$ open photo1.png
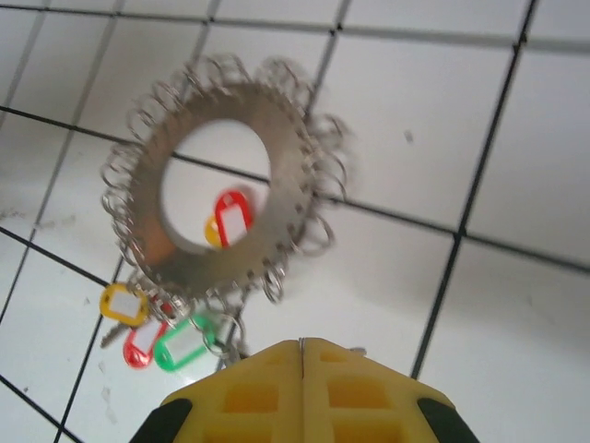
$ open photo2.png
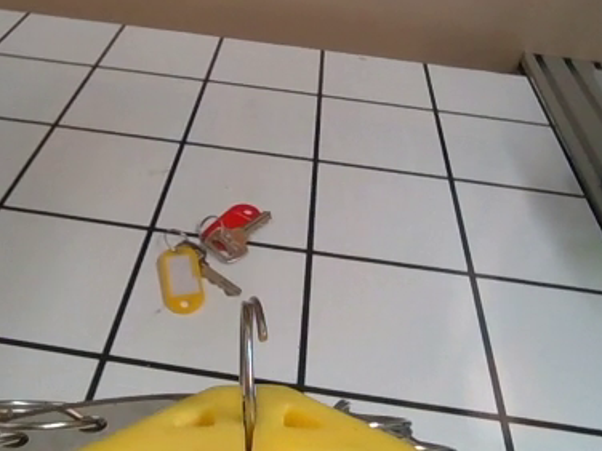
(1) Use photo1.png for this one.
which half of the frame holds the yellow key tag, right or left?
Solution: Left.
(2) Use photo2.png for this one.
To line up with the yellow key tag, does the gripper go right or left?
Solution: Left.
